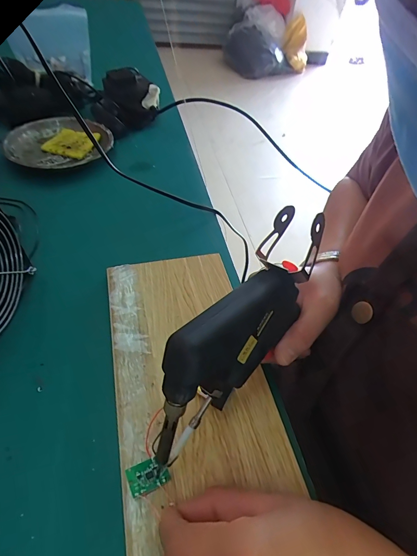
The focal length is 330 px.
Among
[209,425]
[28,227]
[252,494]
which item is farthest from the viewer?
[28,227]

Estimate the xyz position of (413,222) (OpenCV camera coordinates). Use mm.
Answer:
(135, -36, 215)

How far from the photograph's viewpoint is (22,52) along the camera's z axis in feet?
1.737

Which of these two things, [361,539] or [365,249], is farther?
[365,249]

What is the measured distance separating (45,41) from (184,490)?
2.378ft

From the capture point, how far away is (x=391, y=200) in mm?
242

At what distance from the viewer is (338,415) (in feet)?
0.825

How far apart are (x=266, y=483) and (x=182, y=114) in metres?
0.515

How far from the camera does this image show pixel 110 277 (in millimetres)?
332

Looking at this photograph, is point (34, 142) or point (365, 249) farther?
point (34, 142)

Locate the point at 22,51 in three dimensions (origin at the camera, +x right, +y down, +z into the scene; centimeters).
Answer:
(-28.8, -35.2, 52.4)

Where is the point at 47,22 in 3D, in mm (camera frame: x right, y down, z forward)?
(-254, -403, 533)

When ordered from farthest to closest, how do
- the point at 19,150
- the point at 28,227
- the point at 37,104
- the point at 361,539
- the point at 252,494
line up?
the point at 37,104, the point at 19,150, the point at 28,227, the point at 252,494, the point at 361,539

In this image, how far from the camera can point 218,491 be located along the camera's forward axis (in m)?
0.196

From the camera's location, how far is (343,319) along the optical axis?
0.833 feet

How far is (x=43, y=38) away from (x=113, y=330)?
1.917 feet

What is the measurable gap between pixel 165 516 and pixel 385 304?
0.644ft

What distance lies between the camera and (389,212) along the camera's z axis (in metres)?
0.240

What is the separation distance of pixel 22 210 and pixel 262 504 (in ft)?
1.306

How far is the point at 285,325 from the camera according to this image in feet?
0.814

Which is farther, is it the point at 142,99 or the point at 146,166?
the point at 142,99

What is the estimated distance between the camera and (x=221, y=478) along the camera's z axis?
22.0cm
